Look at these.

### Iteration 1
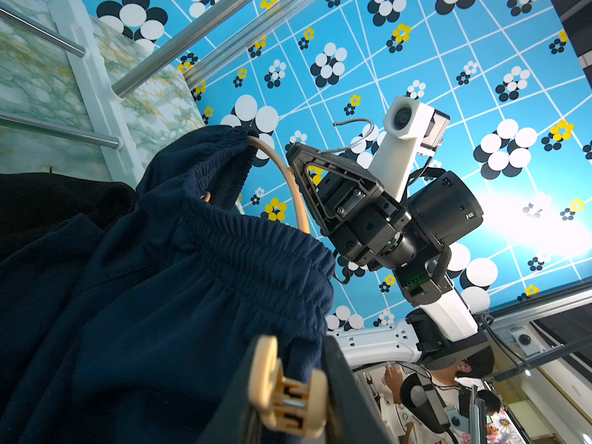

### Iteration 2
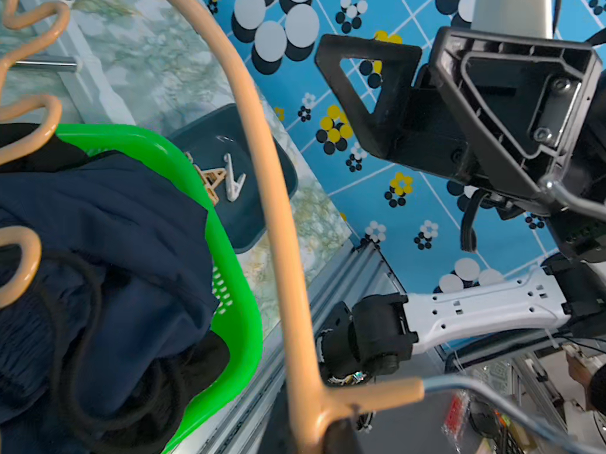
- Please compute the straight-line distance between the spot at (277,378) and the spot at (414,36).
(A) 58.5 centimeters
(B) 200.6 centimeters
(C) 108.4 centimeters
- (A) 58.5 centimeters
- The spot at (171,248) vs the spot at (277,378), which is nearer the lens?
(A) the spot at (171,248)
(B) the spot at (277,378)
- (A) the spot at (171,248)
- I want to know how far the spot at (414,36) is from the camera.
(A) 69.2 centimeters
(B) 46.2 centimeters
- (A) 69.2 centimeters
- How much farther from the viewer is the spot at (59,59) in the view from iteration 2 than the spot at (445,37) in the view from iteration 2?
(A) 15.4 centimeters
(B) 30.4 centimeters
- (B) 30.4 centimeters
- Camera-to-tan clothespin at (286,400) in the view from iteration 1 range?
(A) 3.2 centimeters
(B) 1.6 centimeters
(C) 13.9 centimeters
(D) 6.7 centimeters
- (D) 6.7 centimeters
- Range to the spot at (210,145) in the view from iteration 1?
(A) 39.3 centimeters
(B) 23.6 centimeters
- (B) 23.6 centimeters
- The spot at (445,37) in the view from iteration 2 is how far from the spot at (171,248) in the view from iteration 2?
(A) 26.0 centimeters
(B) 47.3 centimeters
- (A) 26.0 centimeters
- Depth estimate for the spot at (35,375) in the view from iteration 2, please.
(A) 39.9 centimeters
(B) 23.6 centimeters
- (B) 23.6 centimeters
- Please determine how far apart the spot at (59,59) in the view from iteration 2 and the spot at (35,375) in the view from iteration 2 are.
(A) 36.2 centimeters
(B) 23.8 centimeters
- (A) 36.2 centimeters
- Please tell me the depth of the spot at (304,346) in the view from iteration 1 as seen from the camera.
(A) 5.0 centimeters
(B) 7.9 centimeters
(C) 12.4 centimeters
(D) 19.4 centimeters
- (C) 12.4 centimeters
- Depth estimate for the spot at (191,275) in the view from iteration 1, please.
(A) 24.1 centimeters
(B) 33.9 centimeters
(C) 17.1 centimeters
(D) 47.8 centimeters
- (C) 17.1 centimeters
